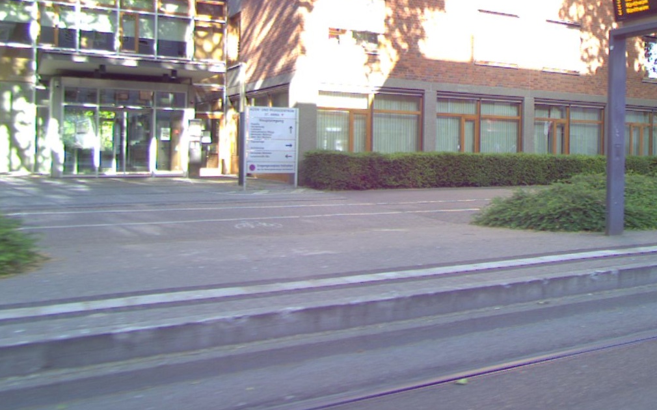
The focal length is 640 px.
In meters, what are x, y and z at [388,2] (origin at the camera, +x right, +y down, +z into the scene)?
(1.96, -6.42, 20.54)

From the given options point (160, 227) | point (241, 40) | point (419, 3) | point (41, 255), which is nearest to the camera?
point (41, 255)

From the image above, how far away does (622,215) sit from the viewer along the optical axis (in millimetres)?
9695

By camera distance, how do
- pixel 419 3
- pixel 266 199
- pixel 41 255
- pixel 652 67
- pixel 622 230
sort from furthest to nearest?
pixel 652 67, pixel 419 3, pixel 266 199, pixel 622 230, pixel 41 255

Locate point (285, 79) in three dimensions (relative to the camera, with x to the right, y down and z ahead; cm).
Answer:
(-136, -385, 2036)

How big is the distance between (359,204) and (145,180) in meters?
7.87

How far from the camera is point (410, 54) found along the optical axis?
21.1 meters

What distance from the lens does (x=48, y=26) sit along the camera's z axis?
28659 mm

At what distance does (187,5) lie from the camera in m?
25.7

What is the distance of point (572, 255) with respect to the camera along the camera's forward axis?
6.63 metres

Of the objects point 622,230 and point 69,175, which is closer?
point 622,230

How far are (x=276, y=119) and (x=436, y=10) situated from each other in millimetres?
7228

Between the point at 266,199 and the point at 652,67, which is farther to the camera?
the point at 652,67

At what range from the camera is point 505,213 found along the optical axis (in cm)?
1098

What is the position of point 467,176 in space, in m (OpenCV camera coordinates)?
(4.44, -0.87, 20.17)

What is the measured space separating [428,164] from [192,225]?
9.94 metres

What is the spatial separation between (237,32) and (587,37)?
1411 cm

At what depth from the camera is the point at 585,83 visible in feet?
80.9

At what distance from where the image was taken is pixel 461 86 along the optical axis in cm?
2212

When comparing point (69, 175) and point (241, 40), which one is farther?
point (241, 40)

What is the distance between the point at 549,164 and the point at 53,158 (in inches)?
655

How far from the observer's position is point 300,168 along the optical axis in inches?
772

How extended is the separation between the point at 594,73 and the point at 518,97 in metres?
4.11
